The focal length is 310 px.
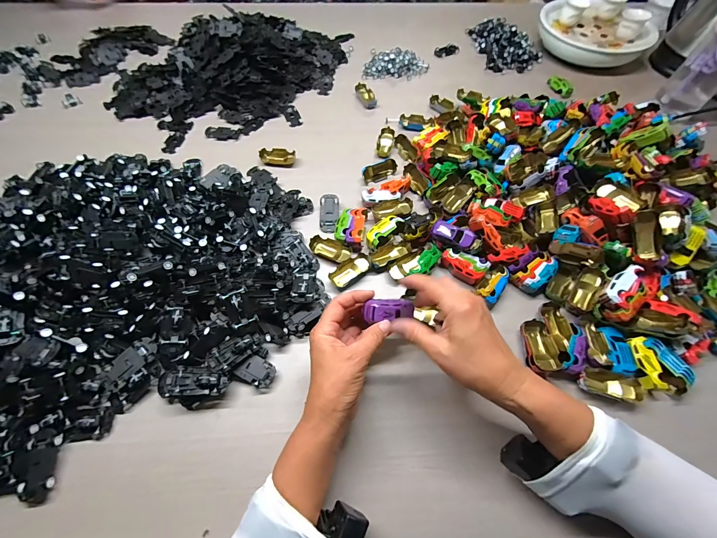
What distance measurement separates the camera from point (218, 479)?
344 mm

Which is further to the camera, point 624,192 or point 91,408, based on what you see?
point 624,192

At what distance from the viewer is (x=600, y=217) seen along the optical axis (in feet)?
1.395

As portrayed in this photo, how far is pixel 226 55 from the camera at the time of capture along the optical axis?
603 millimetres

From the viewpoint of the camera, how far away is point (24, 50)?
70.3 cm

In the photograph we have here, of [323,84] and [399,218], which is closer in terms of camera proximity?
[399,218]

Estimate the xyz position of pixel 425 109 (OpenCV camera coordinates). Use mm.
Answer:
(139, -331, 646)

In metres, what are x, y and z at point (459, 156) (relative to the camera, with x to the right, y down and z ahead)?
(0.175, -0.194, 0.534)

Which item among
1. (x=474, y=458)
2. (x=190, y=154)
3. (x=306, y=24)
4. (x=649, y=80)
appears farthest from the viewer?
(x=306, y=24)

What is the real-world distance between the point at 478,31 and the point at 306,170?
61.1cm

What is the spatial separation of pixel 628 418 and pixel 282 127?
2.273ft

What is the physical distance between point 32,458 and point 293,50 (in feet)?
2.590

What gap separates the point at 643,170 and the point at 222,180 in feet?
2.132

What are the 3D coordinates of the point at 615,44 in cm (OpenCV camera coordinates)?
(58.0, -50.5, 69.9)

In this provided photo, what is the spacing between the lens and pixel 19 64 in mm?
686

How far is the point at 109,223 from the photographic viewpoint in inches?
16.07

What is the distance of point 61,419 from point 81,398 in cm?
2.5

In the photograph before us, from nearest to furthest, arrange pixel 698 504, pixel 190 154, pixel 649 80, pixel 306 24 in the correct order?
pixel 698 504 < pixel 190 154 < pixel 649 80 < pixel 306 24

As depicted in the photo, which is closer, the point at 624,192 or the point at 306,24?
the point at 624,192

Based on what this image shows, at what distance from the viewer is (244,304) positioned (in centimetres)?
37.2

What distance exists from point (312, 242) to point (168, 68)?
21.70 inches

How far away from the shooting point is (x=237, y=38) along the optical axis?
612mm

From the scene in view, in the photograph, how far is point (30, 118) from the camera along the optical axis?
61.4 centimetres
